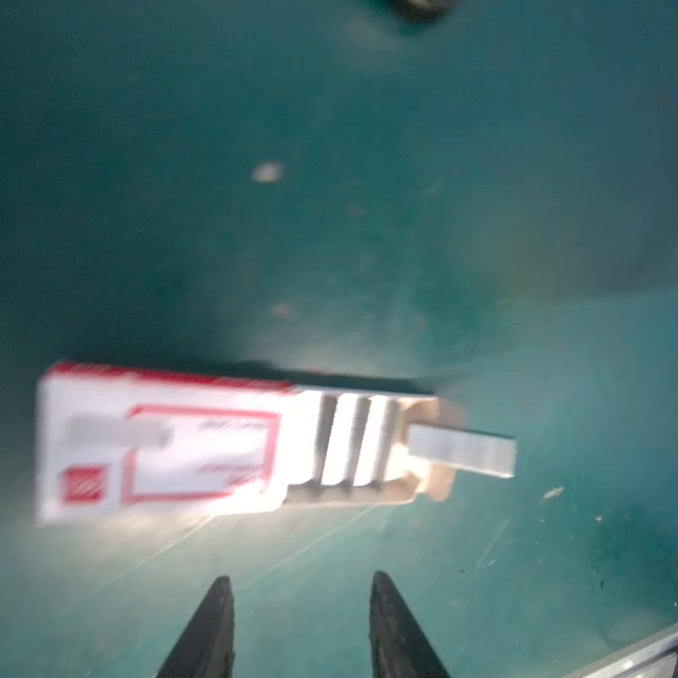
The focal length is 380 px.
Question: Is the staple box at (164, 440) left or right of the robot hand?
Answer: Left.

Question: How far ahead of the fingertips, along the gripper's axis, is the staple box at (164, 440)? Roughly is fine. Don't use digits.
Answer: Three centimetres.

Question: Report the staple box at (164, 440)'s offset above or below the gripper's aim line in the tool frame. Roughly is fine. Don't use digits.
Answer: Up two centimetres.

